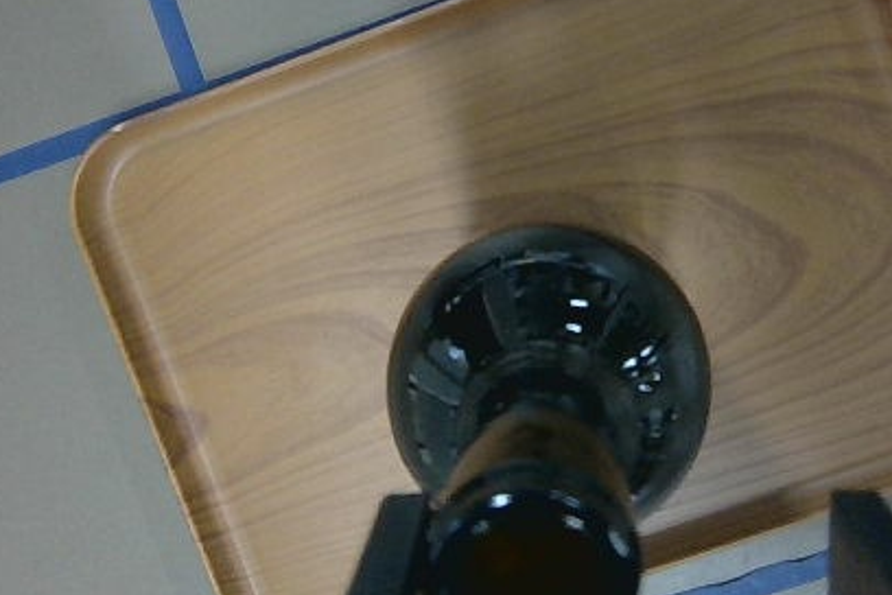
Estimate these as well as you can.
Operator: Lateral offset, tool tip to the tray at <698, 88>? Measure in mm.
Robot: Around 42 millimeters to the right.
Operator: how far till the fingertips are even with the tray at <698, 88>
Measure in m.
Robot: Something like 0.220 meters.
